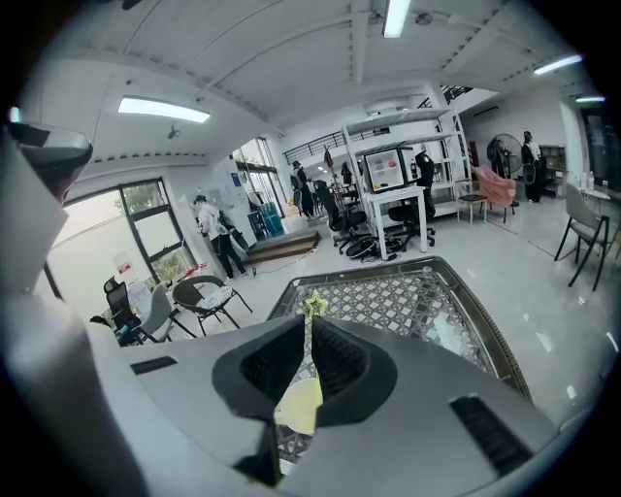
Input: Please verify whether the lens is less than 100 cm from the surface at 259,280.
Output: no
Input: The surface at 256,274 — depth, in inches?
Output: around 96.6 in
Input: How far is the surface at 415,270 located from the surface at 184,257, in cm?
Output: around 374.1 cm
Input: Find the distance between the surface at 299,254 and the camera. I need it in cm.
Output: around 263.5 cm
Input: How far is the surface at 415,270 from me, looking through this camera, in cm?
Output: around 44.6 cm
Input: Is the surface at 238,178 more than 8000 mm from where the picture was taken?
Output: no
